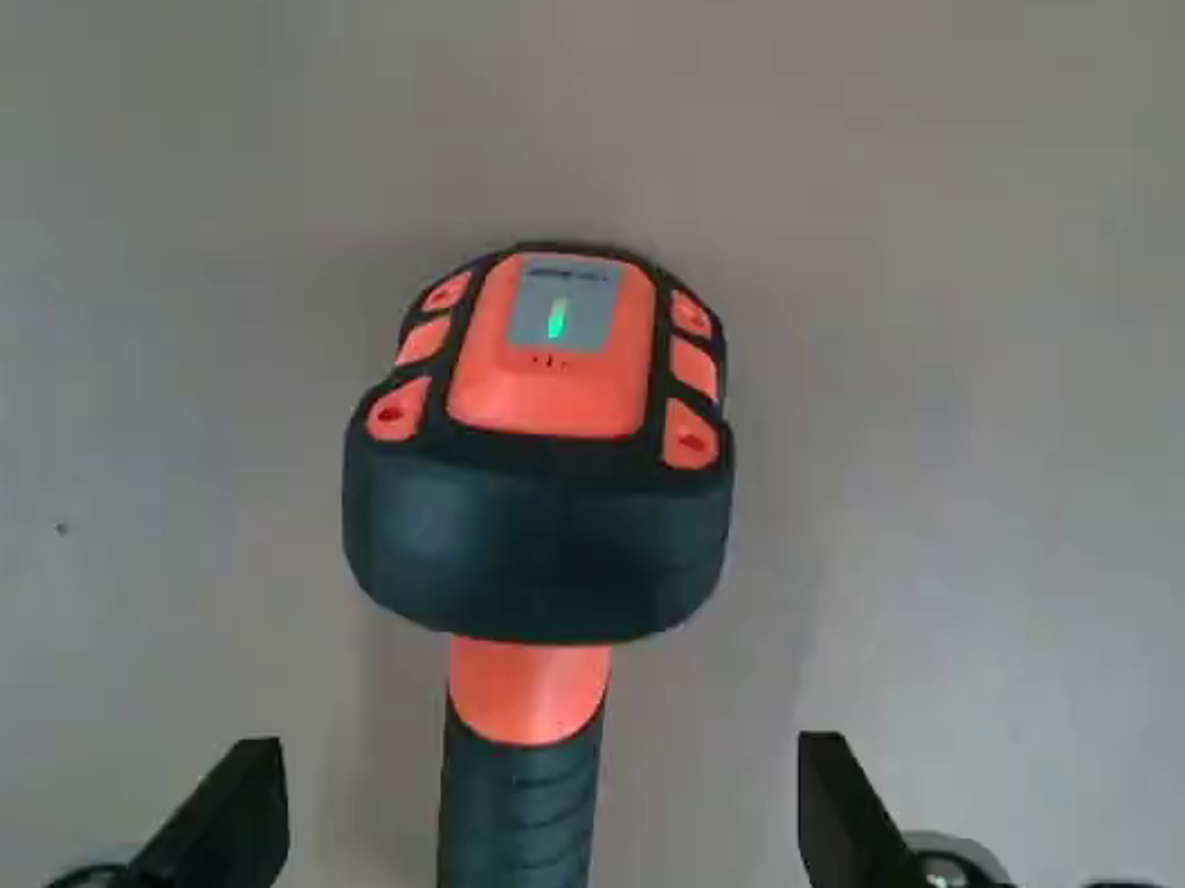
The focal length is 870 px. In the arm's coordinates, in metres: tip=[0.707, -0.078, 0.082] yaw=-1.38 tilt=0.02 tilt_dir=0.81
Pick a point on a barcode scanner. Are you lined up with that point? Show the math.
Barcode scanner: pixel (552, 459)
Spot straight below the gripper: (548, 742)
Gap right in the picture ≈ 0.002 m
Gap up in the picture ≈ 0.053 m
Picture right, in the arm's axes = (cos(yaw), sin(yaw)) = (cos(-1.38), sin(-1.38)) = (0.190, -0.982)
Picture up, in the arm's axes = (-sin(yaw), cos(yaw)) = (0.982, 0.190)
Move = gap right * picture right + gap up * picture up = 0.002 * (0.190, -0.982) + 0.053 * (0.982, 0.190) = (0.052, 0.008) m
Target = tip + move = (0.707, -0.078) + (0.052, 0.008) = (0.759, -0.070) m
Distance to move = sqrt(0.052^2 + 0.008^2) = 0.053 m
Lined up (within 0.02 m)? 0.053 >= 0.02, so no
